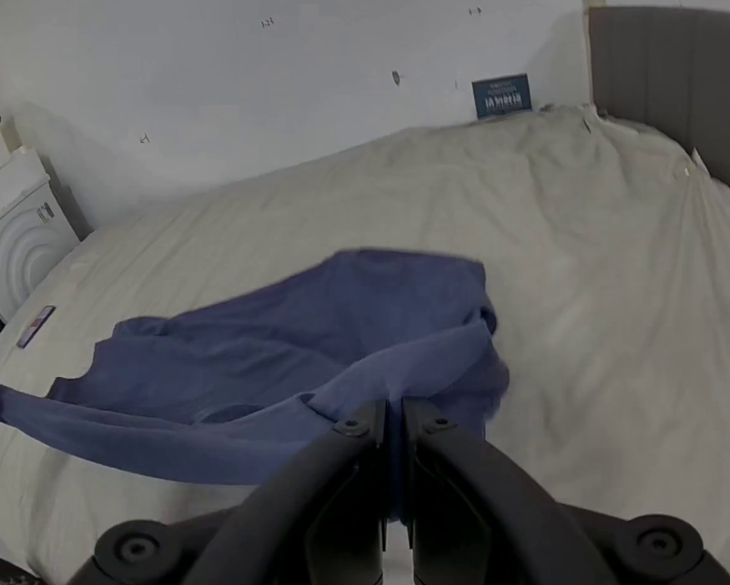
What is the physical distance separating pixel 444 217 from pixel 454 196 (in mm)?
68

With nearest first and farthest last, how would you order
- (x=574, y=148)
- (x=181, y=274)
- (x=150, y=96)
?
(x=574, y=148)
(x=181, y=274)
(x=150, y=96)

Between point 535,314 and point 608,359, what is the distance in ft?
0.32

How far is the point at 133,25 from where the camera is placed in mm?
850

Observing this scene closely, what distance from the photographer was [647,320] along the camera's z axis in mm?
295

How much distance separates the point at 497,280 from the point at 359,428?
1.204 feet

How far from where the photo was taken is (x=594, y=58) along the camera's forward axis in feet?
2.23

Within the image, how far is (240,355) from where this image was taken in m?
0.43

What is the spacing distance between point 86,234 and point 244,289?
5.087 feet

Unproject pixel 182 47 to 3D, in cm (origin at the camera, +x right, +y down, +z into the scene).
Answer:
(-64.1, -78.6, 91.2)

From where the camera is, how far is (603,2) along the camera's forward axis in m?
0.60

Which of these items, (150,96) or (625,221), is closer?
(625,221)

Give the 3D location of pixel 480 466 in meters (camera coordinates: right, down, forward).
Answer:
(0.024, 0.039, 0.071)

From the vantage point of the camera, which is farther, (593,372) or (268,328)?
(268,328)

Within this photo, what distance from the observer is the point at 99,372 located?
0.48 metres

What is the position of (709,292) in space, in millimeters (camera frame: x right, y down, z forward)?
(378, 14, 272)

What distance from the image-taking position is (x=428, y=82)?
3.065 feet

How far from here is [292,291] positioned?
0.50 metres

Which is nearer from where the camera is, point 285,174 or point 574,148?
point 574,148

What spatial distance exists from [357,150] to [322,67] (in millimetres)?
285

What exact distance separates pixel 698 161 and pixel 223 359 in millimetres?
804

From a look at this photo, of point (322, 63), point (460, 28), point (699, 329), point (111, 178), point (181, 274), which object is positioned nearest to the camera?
point (699, 329)

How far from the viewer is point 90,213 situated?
55.89 inches
